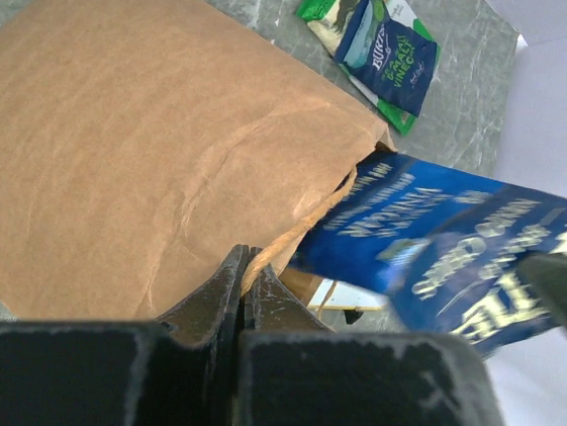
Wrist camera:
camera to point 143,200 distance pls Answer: ~9.1 in
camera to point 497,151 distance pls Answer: ~34.6 in
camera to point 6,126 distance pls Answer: ~10.7 in
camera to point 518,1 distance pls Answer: ~30.9 in
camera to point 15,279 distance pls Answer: ~10.2 in
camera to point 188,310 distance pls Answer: ~3.4 in
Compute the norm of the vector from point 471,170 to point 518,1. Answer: ~13.4 in
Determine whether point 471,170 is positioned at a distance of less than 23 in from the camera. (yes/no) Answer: no
